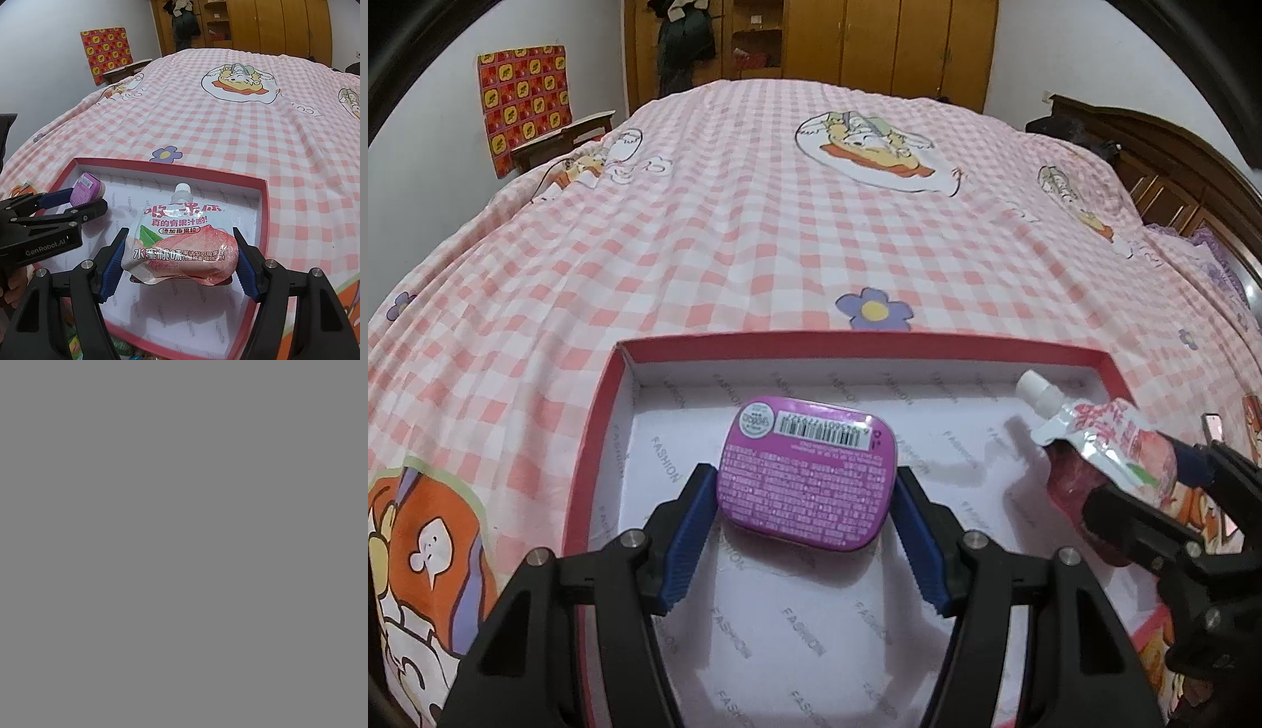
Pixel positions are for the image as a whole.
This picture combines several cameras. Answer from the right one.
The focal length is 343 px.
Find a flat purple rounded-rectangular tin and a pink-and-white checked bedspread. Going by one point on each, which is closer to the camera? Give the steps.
Flat purple rounded-rectangular tin: pixel (808, 480), depth ≈ 10.1 cm
Pink-and-white checked bedspread: pixel (760, 224), depth ≈ 26.7 cm
Depths: 10.1 < 26.7
Closer: flat purple rounded-rectangular tin
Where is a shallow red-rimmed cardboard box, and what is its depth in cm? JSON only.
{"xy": [603, 415], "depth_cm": 12.0}
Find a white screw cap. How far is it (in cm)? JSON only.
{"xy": [1033, 386], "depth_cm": 13.2}
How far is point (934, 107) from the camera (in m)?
0.589
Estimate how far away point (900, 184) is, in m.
0.384
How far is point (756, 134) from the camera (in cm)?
43.6
